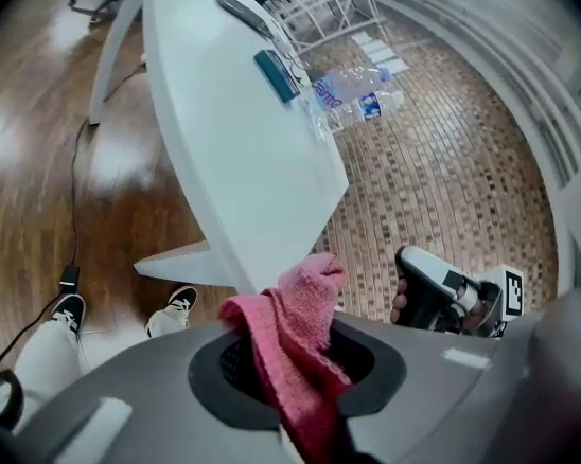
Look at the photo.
(1) What's the as-the-crow-flies distance from point (x=385, y=308) to point (x=154, y=211)?
a: 0.818m
b: 1.594m
Solution: b
(2) i need the depth for point (x=154, y=211)
a: 0.623m
b: 2.144m
c: 1.155m
d: 3.978m
Solution: a
(3) What's the distance to point (x=417, y=324) from the camera position?
a: 0.077m
b: 0.292m
c: 0.040m
d: 0.150m
Solution: d
(4) How far is point (x=175, y=293) from point (x=417, y=324)?
a: 1.557m
b: 0.875m
Solution: b
(5) What's the camera depth reading for point (x=405, y=351)?
a: 0.023m
b: 0.048m
Solution: b
(6) Can you tell how far point (x=414, y=184) is from the camera?
a: 1.006m
b: 2.107m
Solution: a
